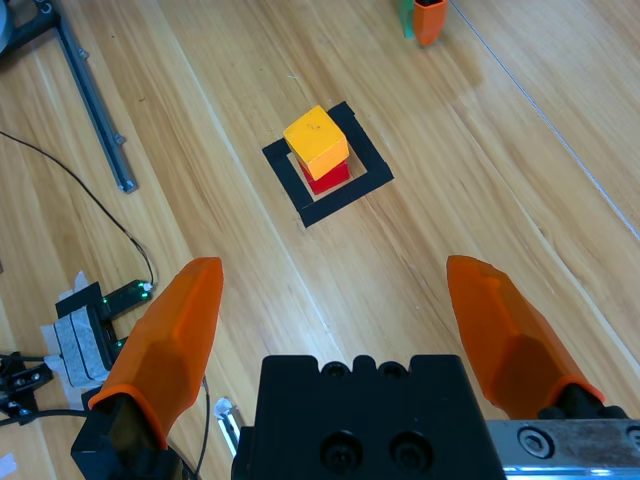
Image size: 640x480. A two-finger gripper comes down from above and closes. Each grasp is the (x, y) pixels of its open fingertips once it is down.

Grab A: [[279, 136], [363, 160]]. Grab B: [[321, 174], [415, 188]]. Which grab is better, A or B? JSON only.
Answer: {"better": "A", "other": "finger_hits_object"}

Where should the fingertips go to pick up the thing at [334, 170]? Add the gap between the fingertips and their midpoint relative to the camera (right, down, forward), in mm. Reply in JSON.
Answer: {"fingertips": [[291, 170], [347, 130]], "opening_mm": 62, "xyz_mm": [0, -89, 356]}

